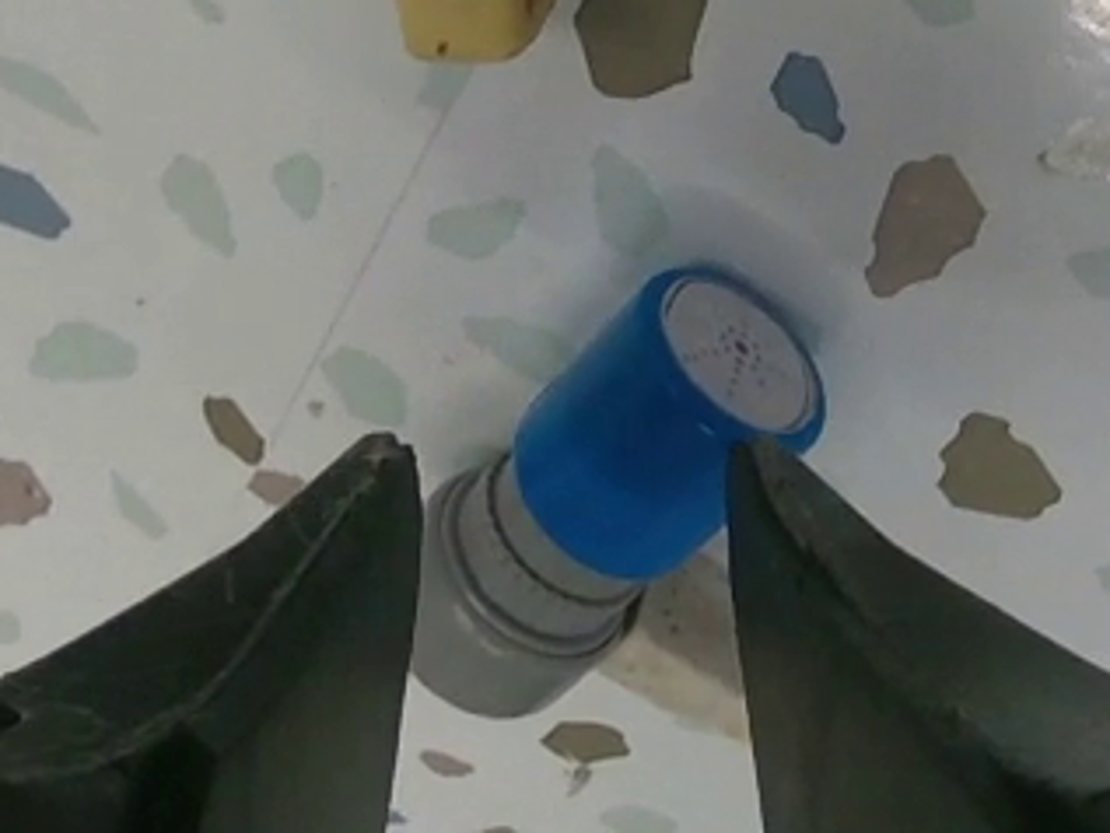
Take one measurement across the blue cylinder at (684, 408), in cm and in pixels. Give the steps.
Physical size ~ 3.9 cm
Edges: (554, 539), (781, 312)
Apparent size = sqrt((781 - 554)**2 + (539 - 312)**2) = 321 px
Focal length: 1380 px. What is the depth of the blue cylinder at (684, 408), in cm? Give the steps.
Depth = focal length * physical size / apparent size = 1380 * 3.9 / 321 = 16.8 cm
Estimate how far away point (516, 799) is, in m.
0.259
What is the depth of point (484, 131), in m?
0.168
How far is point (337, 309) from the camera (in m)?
0.192
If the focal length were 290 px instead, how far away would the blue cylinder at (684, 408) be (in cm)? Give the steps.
Depth = focal length * physical size / apparent size = 290 * 3.9 / 321 = 3.5 cm
